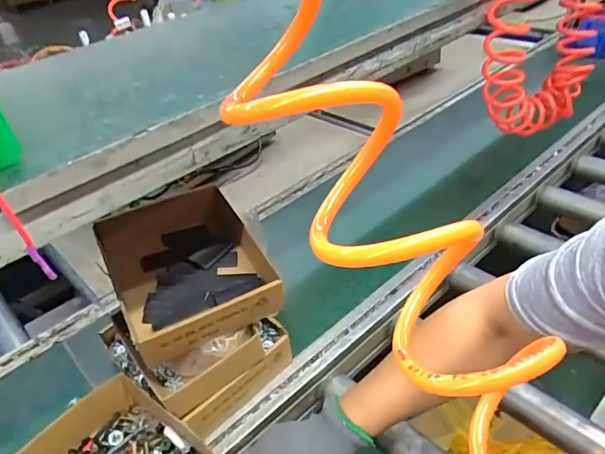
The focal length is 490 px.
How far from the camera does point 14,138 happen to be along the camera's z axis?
0.378 metres

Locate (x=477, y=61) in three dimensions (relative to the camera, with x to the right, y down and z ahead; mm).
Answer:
(531, -501, 1478)

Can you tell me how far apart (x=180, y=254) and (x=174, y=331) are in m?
0.179

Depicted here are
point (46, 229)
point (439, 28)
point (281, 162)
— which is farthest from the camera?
point (281, 162)

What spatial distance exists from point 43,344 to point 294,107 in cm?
76.6

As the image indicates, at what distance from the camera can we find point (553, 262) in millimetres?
363

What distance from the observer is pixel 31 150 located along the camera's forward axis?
38.9cm

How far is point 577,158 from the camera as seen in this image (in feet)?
3.419

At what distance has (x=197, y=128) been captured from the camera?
0.435m

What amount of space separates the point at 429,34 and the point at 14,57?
75.6 cm

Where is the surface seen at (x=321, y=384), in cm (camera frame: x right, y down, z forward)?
(2.8, 22.4, 70.3)

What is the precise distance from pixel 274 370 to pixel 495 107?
0.516m

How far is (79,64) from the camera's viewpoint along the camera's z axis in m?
0.584

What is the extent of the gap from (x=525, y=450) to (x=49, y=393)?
0.927 metres

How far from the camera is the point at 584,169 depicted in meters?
1.025

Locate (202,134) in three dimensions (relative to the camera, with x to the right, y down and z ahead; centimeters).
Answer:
(-8.9, -8.3, 44.7)

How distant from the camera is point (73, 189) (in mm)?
391

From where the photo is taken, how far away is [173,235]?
0.717 meters

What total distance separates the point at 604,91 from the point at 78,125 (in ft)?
4.428

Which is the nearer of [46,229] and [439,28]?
[46,229]

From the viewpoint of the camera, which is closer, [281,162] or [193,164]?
[193,164]

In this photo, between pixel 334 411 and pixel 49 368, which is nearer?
pixel 334 411

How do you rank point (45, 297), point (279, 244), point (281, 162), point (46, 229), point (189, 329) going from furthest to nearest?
1. point (45, 297)
2. point (281, 162)
3. point (279, 244)
4. point (189, 329)
5. point (46, 229)
